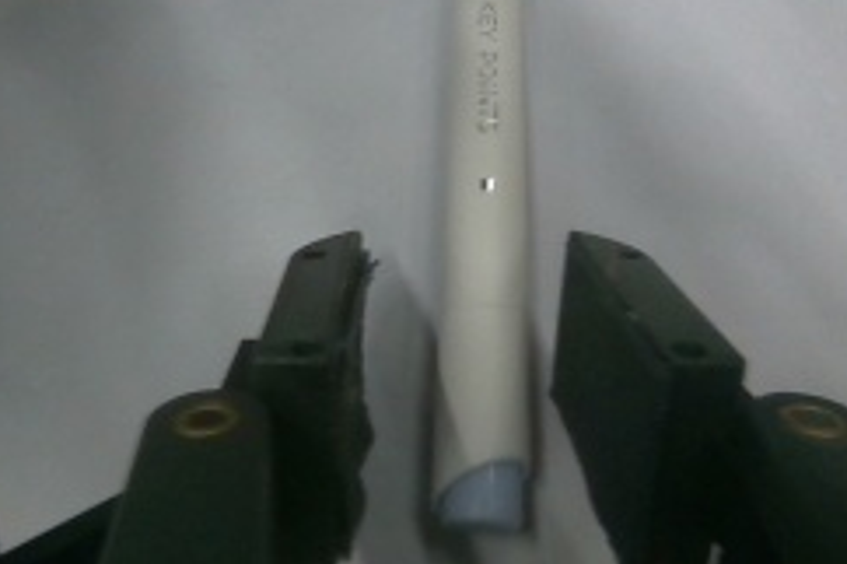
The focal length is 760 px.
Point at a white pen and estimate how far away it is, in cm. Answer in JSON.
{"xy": [484, 436], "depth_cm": 9.6}
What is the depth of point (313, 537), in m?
0.076
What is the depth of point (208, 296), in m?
0.118
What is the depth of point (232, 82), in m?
0.138
